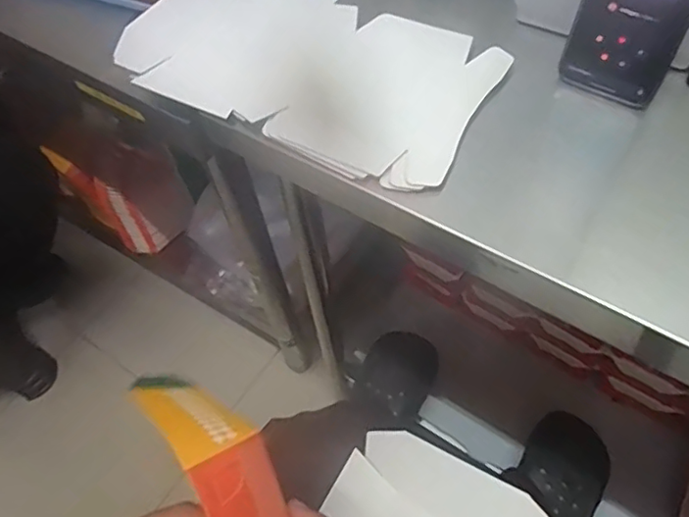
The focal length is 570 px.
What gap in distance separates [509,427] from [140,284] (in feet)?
2.664

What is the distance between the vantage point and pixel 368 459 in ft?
1.660

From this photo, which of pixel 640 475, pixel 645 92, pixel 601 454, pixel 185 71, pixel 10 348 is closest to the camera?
pixel 645 92

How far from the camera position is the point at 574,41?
0.440 meters

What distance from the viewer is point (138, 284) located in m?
1.283

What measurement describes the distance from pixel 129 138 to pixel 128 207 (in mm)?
148

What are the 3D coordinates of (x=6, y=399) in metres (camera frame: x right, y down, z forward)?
(-0.668, 0.273, 1.200)

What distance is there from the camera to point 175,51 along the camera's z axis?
517mm

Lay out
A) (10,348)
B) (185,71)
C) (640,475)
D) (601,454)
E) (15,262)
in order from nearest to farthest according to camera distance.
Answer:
(185,71) → (601,454) → (640,475) → (15,262) → (10,348)

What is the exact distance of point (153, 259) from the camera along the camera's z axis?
3.934 feet

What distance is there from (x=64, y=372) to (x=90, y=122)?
53.7cm

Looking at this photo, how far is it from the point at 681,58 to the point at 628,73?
0.058 meters

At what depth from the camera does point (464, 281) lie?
0.987 m

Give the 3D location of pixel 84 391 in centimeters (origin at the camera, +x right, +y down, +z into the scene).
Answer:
(-53.2, 26.7, 123.5)

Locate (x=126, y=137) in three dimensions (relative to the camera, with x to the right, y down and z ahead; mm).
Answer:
(-375, -212, 991)

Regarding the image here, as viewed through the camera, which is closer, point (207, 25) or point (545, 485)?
point (207, 25)

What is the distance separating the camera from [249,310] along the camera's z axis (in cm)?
108.8

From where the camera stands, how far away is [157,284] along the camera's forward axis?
1.276 m

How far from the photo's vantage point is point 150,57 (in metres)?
0.512

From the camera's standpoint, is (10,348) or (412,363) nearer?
(412,363)

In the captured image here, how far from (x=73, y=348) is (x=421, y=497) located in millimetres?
996

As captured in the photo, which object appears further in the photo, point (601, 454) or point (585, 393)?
point (585, 393)

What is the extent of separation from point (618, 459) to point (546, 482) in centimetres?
18.1
